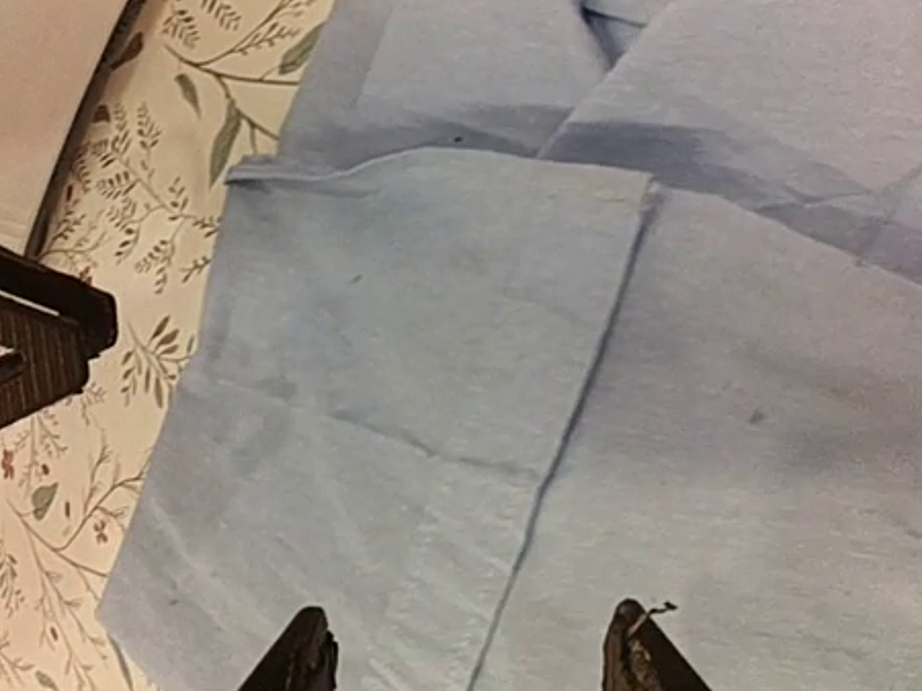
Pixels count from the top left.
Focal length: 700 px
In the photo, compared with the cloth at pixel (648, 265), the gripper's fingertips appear lower.
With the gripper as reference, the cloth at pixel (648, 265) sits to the right.
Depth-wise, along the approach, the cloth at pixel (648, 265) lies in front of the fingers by 8.8 cm.
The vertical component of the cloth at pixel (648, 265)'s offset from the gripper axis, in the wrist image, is 1.9 cm up.
